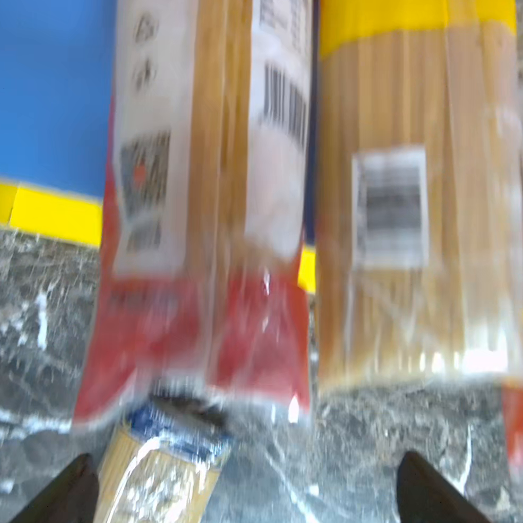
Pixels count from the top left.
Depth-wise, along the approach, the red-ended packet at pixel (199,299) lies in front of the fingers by 2.8 cm.
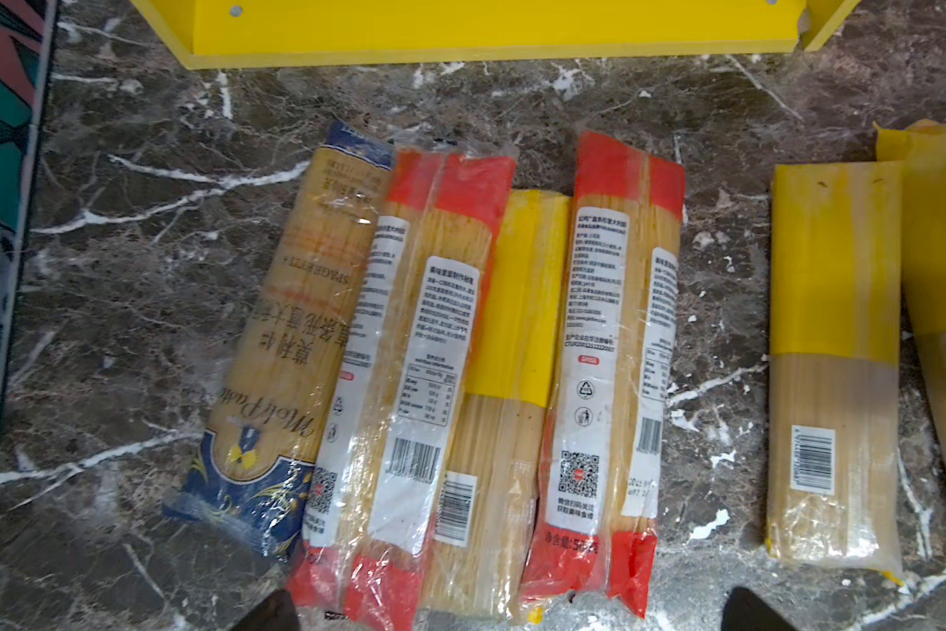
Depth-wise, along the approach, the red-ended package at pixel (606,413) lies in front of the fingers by 15.7 cm.
